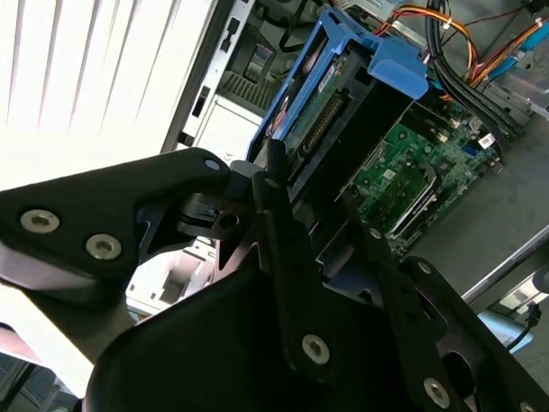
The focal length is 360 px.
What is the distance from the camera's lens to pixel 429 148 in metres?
0.440

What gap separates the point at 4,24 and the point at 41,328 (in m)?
0.498

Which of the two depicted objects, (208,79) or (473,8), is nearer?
(208,79)

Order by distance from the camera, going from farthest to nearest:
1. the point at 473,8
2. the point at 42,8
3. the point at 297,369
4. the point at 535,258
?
1. the point at 42,8
2. the point at 473,8
3. the point at 535,258
4. the point at 297,369

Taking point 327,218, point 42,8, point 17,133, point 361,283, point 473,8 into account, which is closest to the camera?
point 361,283

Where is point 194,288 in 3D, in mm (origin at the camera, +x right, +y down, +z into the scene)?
(-139, 142, 618)

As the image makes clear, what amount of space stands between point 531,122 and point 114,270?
496 mm

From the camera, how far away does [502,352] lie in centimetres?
9.4

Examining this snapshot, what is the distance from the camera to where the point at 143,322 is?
6.6 centimetres

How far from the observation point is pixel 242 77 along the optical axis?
27.6cm

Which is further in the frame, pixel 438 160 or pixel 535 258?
pixel 438 160

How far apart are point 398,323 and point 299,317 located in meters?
0.027

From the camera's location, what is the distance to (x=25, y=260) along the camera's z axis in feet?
0.206

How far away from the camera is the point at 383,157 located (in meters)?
0.450

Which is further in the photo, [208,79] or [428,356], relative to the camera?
[208,79]

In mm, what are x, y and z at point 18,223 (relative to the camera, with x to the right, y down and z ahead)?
(-47, 3, 66)

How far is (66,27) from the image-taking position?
41.0 centimetres

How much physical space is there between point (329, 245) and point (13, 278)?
0.317 feet

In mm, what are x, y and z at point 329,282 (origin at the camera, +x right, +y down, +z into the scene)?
(19, 27, 126)

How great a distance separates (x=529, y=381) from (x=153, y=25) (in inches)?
17.72

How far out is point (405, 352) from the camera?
0.249 ft

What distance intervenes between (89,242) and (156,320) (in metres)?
0.020

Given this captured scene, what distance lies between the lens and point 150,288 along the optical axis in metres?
0.646
